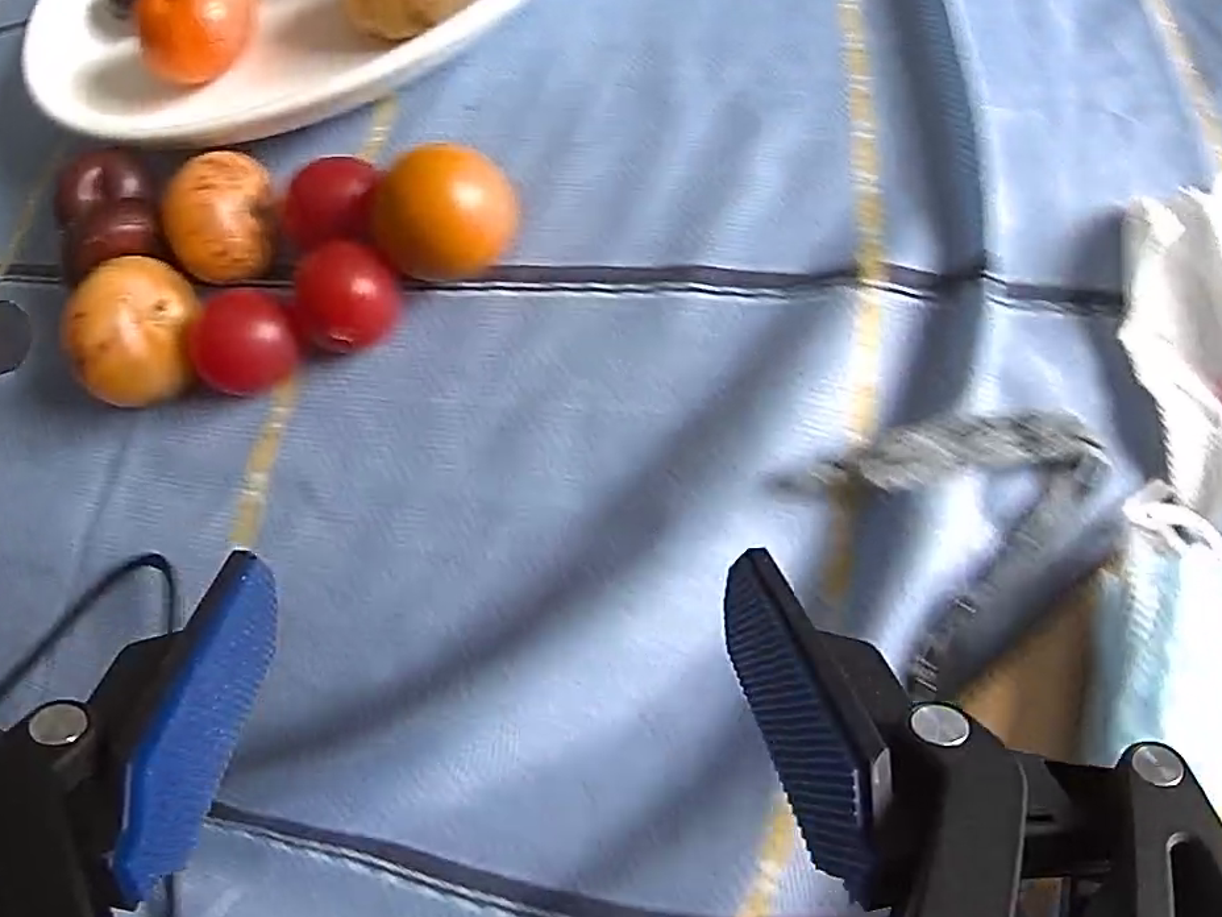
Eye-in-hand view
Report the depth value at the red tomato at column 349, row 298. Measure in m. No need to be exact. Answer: 0.21 meters
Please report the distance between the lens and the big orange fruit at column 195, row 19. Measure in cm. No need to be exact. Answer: 26 centimeters
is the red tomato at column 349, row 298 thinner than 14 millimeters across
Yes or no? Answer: no
